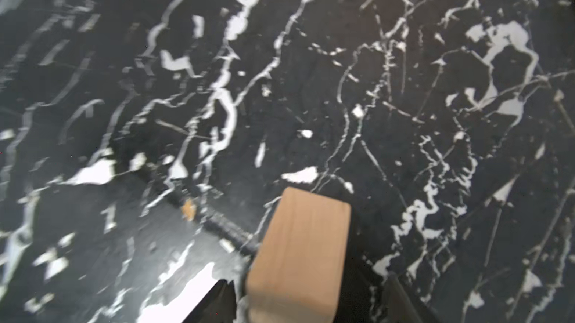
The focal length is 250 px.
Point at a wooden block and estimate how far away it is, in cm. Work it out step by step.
Position in the image: (293, 283)
Endpoints: (254, 259), (340, 283)
Span in pixels = sqrt((340 - 254)^2 + (283 - 259)^2) = 89 px
Physical span ≈ 2.8 cm
Depth = focal length * physical span / span in pixels = 250 * 2.8 / 89 = 7.9 cm
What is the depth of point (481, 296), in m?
0.098
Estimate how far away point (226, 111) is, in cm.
11.7
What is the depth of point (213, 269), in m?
0.108
